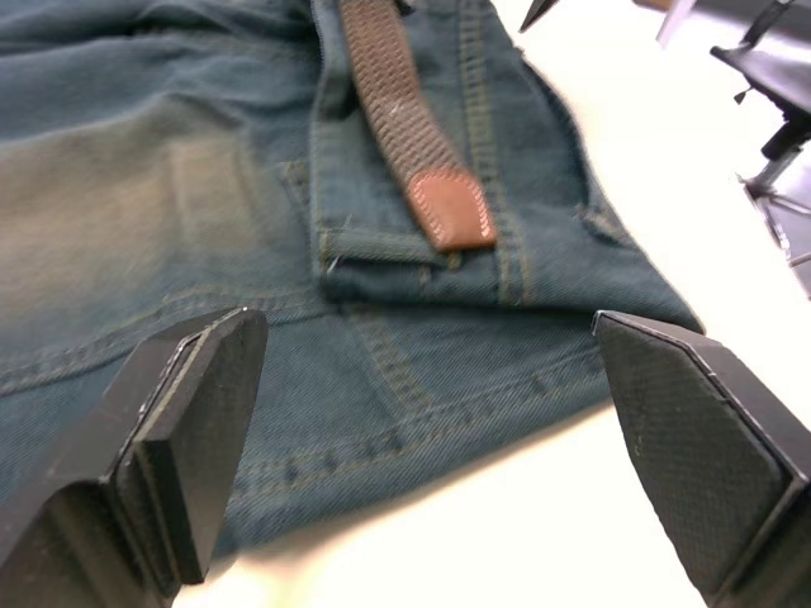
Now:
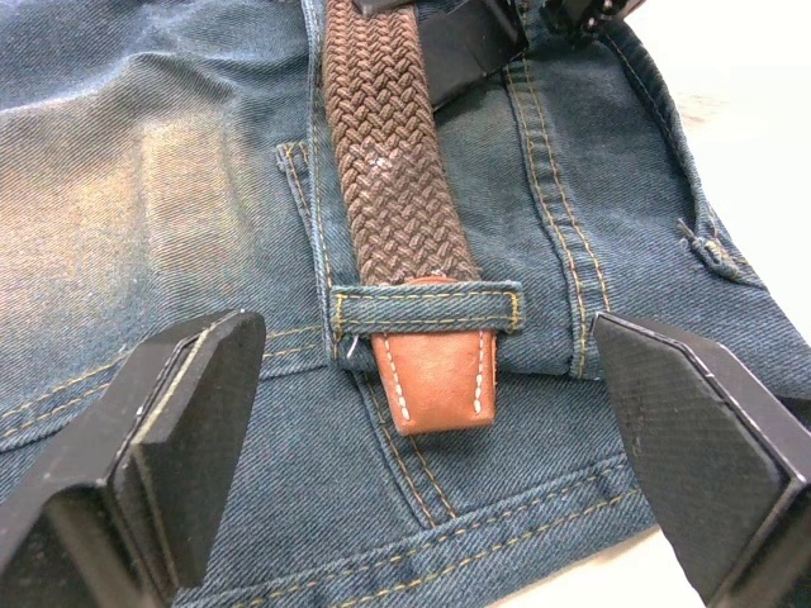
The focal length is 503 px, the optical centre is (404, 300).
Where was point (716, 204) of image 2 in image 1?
[630, 224]
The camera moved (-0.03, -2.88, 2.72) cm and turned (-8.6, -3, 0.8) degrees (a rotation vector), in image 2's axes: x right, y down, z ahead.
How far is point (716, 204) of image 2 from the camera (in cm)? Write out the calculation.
Same point in image 1: (630, 224)
Lens distortion: small
With the camera's turn undone = (630, 224) rotated by (8.6, 3, -0.8) degrees = (670, 138)
Shift in y = 138 - 204 = -66 px
Pixels from centre = 138 - 300 = -162 px
Depth = (focal length × move down - pixels from centre × move ahead) / shift = (503 × (-2.88) - (-162) × 2.72) / (-66) = (-1448.64 - (-440.64)) / (-66) = -1008 / (-66) = 15.3 cm
